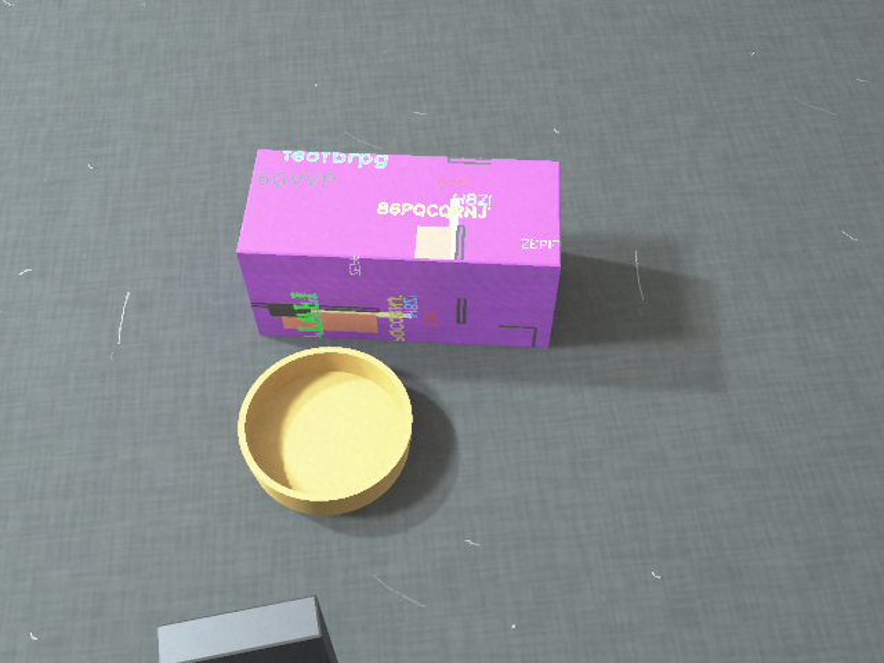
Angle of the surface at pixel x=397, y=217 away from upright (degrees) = 90°
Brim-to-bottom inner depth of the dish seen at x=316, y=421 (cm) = 1.6 cm
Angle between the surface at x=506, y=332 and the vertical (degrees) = 0°
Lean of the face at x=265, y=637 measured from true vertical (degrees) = 89°
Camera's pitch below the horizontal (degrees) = 57°
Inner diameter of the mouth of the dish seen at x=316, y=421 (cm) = 7.5 cm
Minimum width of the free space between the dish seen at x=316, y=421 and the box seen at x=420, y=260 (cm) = 1.8 cm
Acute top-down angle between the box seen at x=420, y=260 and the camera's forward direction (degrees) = 86°
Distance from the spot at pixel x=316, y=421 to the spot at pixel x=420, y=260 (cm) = 9.7 cm
